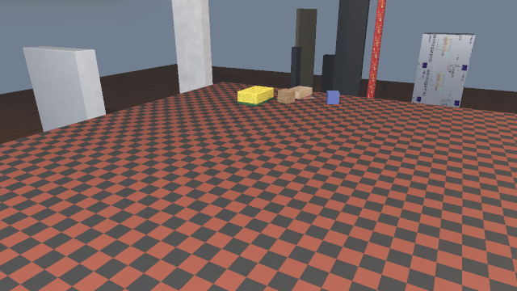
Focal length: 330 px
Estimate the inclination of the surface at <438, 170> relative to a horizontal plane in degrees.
0°.

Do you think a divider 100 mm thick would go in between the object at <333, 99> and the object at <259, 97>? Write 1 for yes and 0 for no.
1

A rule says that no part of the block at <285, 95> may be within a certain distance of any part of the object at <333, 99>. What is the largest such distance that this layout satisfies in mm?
102 mm.

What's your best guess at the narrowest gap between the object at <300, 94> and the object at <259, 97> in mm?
55 mm.

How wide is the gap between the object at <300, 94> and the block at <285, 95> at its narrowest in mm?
40 mm.

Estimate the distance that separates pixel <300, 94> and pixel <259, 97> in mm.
160 mm.

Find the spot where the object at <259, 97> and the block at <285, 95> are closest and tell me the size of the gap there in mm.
29 mm.

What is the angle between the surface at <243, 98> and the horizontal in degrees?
89°.

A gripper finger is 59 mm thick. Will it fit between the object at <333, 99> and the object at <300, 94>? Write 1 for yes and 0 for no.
1

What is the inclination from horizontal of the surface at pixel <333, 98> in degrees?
90°.

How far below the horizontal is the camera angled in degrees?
21°.

